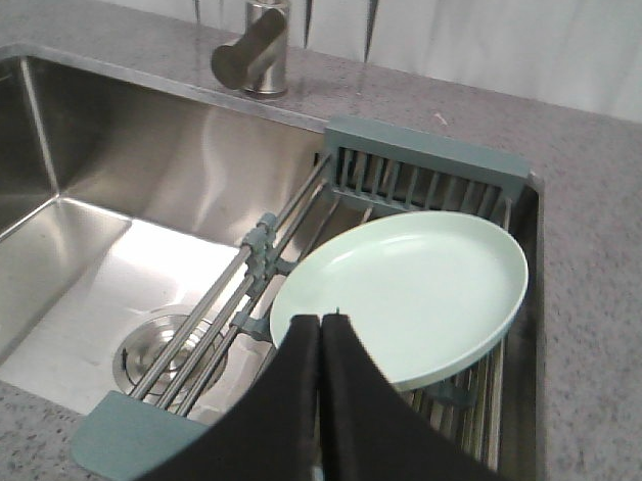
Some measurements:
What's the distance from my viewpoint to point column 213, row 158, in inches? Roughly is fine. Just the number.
22
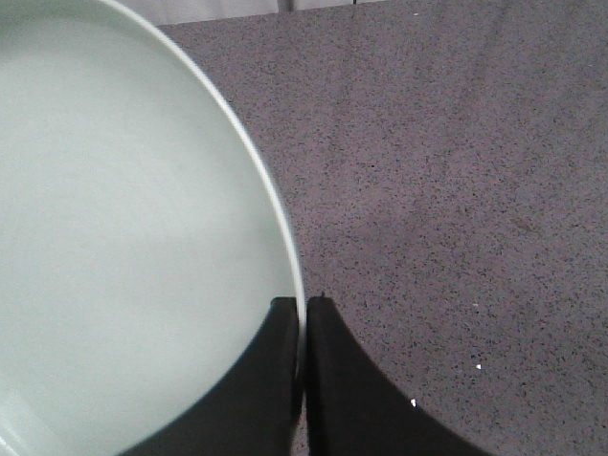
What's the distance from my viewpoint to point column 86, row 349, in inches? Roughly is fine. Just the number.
7
